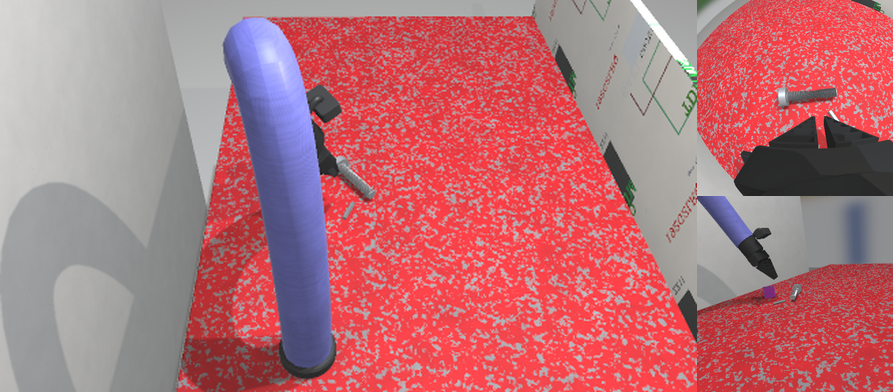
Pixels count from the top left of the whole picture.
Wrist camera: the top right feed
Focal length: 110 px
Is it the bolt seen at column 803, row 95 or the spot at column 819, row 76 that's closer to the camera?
the bolt seen at column 803, row 95
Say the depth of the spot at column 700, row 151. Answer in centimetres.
41.9 cm
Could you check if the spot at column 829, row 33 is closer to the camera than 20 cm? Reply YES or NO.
NO
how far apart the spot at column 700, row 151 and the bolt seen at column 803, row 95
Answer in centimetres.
65.1 cm
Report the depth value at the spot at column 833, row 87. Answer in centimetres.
23.8 cm
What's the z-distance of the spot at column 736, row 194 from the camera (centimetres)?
32.9 cm
